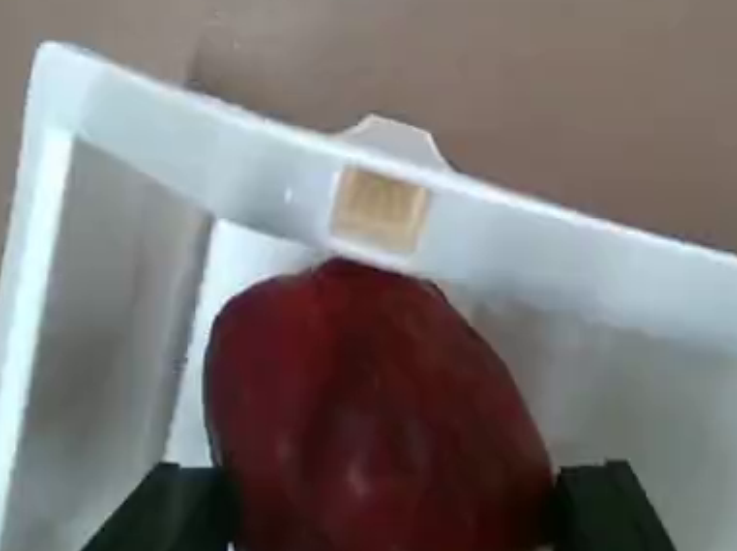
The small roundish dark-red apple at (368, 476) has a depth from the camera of 119 millimetres.
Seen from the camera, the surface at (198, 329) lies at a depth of 201 millimetres.
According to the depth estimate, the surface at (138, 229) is 173 millimetres from the camera.
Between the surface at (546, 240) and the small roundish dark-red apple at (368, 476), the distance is 56 millimetres.
